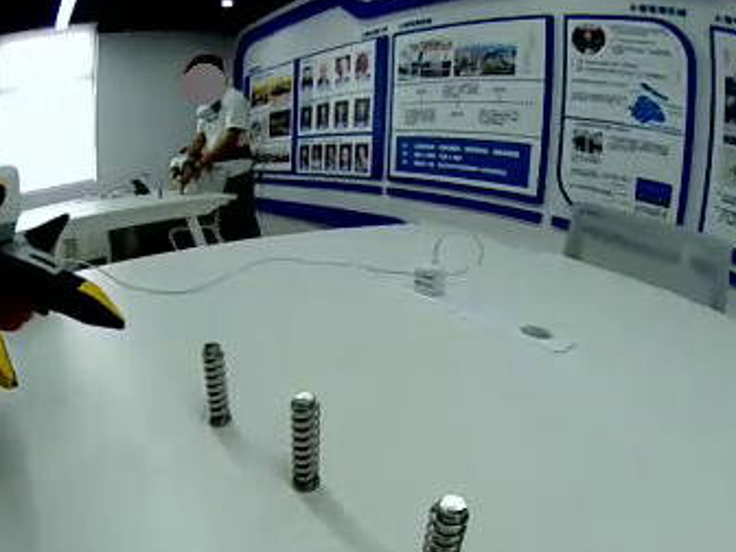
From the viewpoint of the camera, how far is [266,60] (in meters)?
4.142

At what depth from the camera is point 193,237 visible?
224.3 centimetres

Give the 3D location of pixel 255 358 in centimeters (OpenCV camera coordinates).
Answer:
(-10.2, 7.2, 40.4)

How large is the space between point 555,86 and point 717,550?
7.682ft

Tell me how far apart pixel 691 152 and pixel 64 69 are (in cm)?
486.9

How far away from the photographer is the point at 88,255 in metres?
3.882

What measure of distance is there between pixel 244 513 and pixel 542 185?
233.7cm

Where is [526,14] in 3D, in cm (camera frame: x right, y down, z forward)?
(83.5, -147.2, 211.9)

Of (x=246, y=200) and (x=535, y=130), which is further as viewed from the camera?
(x=246, y=200)

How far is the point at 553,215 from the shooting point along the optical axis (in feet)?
7.317

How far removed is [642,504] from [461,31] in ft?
9.154

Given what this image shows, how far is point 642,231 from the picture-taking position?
3.163ft

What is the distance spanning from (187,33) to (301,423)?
5200mm

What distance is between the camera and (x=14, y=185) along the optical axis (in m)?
0.259

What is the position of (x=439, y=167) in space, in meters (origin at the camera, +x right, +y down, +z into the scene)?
(0.428, -0.675, 2.759)

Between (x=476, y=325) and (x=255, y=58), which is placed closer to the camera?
(x=476, y=325)

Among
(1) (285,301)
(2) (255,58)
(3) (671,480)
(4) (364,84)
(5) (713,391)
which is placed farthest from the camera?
(2) (255,58)

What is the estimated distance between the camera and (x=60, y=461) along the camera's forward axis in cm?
23.8

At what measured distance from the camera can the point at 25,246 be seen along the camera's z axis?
28.7 cm

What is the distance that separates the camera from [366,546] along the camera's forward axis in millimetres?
197

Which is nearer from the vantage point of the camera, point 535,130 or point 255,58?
point 535,130

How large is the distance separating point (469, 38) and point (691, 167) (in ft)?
4.640

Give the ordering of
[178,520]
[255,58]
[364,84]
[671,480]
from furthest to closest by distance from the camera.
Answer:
[255,58] > [364,84] > [671,480] > [178,520]
